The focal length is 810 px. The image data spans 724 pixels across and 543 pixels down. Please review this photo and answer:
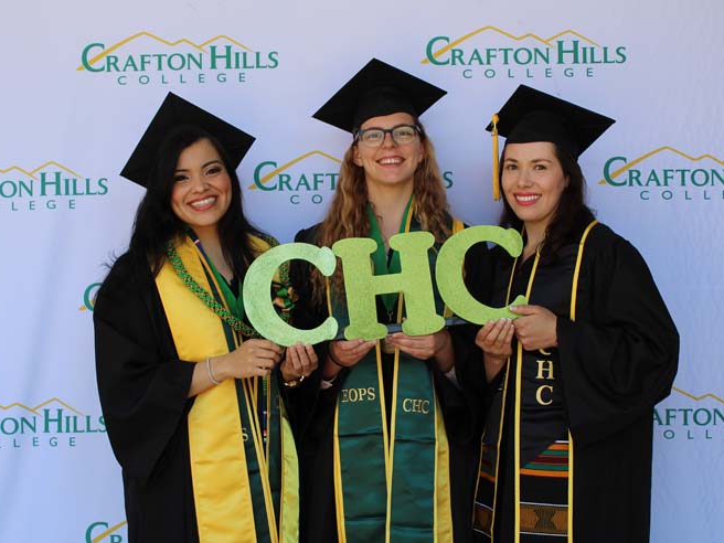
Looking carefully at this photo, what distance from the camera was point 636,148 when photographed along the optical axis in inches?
134

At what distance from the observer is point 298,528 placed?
2.83 m

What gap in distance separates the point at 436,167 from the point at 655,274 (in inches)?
42.7

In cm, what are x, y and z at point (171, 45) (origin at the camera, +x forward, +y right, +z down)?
(350, -82, -97)

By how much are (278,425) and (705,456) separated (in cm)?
183

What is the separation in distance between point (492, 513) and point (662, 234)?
1438 mm

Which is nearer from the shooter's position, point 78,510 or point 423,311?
point 423,311

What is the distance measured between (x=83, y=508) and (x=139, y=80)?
1.85 m

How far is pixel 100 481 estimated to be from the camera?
3.49 metres

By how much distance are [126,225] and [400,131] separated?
53.0 inches

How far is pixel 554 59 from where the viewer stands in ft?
11.2

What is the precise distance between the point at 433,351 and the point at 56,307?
177cm

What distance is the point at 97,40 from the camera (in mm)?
3513

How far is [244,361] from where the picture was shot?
258 centimetres

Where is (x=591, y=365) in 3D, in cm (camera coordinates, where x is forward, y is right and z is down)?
(250, 71, 29)

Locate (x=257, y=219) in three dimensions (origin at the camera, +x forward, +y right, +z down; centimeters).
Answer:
(352, -45, -23)

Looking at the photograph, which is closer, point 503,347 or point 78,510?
point 503,347

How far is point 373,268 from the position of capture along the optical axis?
2814mm

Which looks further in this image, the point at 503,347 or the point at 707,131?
the point at 707,131

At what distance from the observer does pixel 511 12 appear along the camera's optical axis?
3.43 meters

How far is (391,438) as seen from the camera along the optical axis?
271 centimetres
